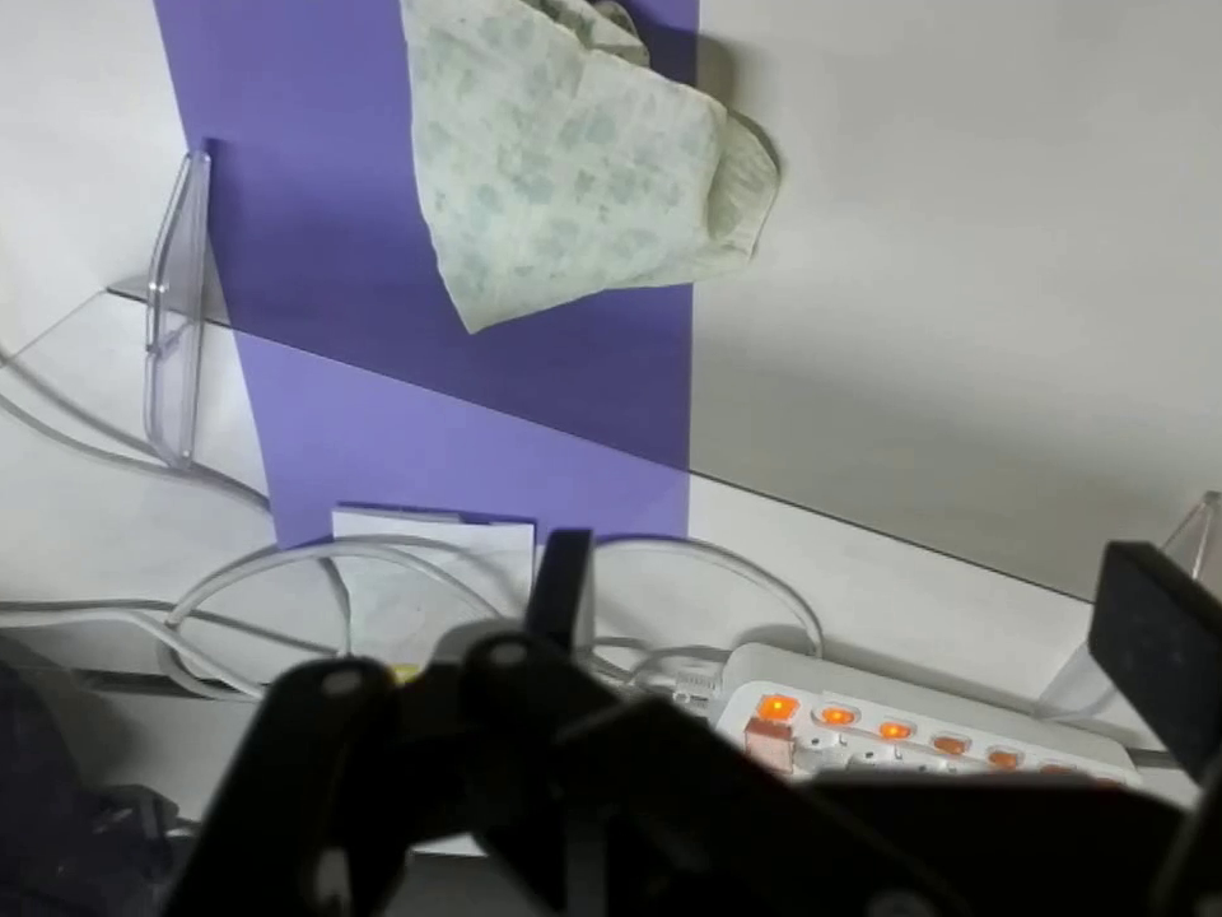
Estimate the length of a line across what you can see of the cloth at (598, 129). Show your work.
Actual span ≈ 14.9 cm
Edges: (414, 172), (719, 101)
Span in pixels = √((719 − 414)² + (172 − 101)²) = 313 px
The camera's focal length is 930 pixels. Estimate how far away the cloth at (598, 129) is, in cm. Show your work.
Distance from the camera = focal length × actual span ÷ span in pixels = 930 × 14.9 ÷ 313 = 44.3 cm
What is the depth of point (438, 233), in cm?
46.0
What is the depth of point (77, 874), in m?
0.696
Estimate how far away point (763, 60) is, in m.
0.456
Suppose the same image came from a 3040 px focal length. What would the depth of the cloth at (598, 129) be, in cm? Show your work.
Distance from the camera = focal length × actual span ÷ span in pixels = 3040 × 14.9 ÷ 313 = 144.7 cm
